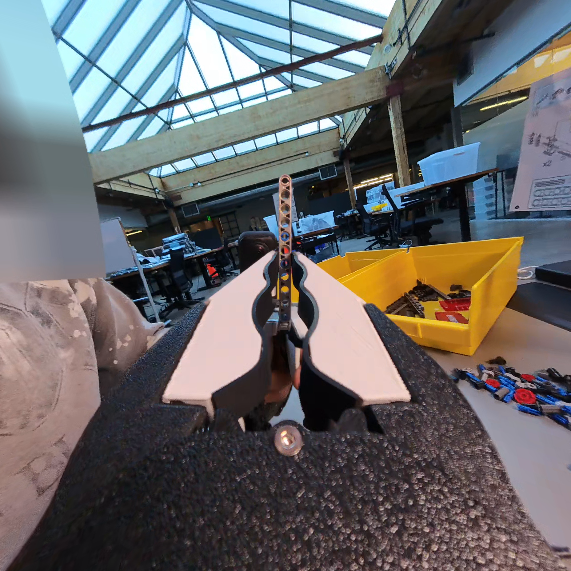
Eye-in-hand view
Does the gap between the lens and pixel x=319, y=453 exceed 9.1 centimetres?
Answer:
No.
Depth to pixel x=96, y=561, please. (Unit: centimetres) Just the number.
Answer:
3.8
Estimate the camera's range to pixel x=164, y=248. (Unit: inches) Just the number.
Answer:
180.5
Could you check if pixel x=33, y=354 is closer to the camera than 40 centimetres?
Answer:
Yes.
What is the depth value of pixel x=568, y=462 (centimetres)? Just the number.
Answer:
19.2
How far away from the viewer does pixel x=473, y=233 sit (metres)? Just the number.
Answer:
4.303
